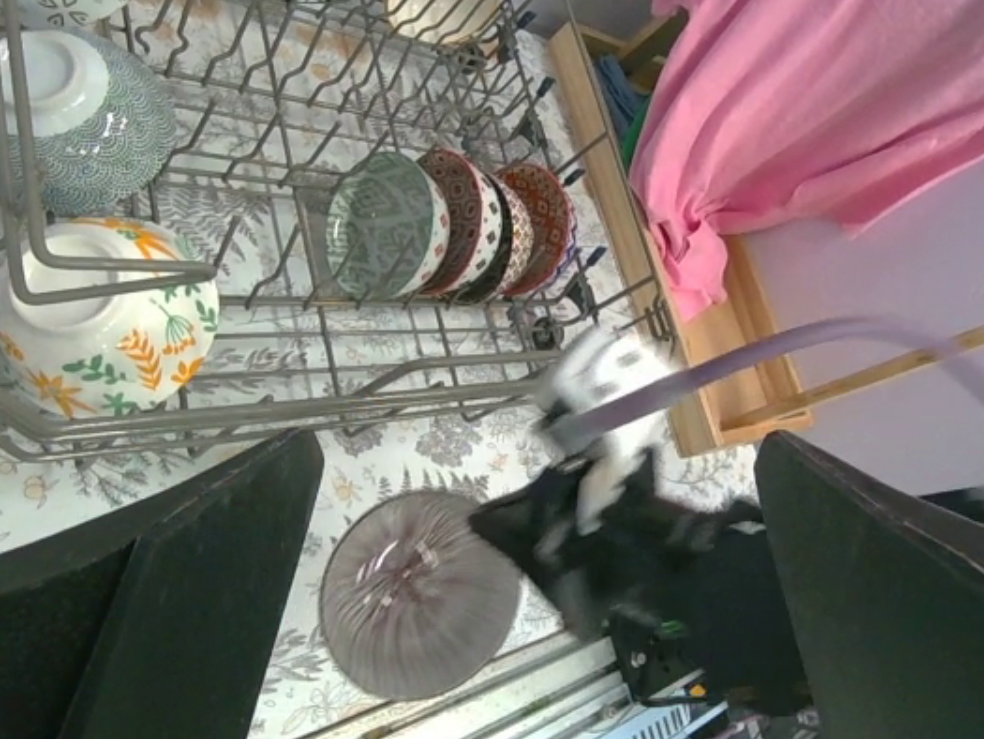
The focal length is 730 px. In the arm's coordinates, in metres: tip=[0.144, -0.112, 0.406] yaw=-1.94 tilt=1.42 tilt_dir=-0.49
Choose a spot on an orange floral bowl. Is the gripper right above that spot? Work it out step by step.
Orange floral bowl: at (85, 357)
Where the gripper would land: (102, 629)
Error right in the picture ≈ -0.060 m
Error up in the picture ≈ 0.115 m
Picture right, in the arm's axes = (cos(yaw), sin(yaw)) = (cos(-1.94), sin(-1.94)) = (-0.361, -0.933)
Picture up, in the arm's axes = (-sin(yaw), cos(yaw)) = (0.933, -0.361)
Move = error right × picture right + error up × picture up = -0.060 × (-0.361, -0.933) + 0.115 × (0.933, -0.361) = (0.129, 0.014) m
New position = tip + move = (0.144, -0.112) + (0.129, 0.014) = (0.273, -0.098) m
Distance to move = √(0.129² + 0.014²) = 0.130 m
Lined up (within 0.02 m)? 0.130 ≥ 0.02, so no
